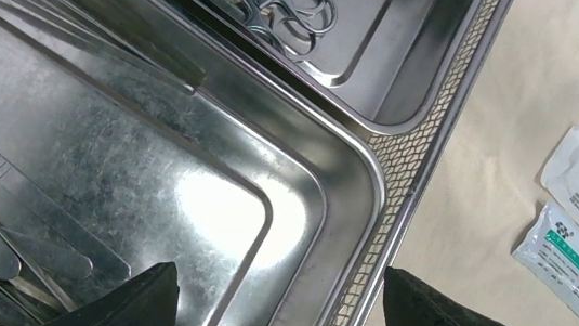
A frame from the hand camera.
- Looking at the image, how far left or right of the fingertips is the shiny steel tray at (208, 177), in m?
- left by 0.036 meters
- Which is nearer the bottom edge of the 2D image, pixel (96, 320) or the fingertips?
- pixel (96, 320)
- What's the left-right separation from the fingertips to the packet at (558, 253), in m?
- right by 0.188 meters
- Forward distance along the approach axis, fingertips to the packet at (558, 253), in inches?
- 4.0 inches
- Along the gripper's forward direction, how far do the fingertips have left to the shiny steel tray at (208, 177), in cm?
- 8.1 centimeters
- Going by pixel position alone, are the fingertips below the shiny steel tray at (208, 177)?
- yes
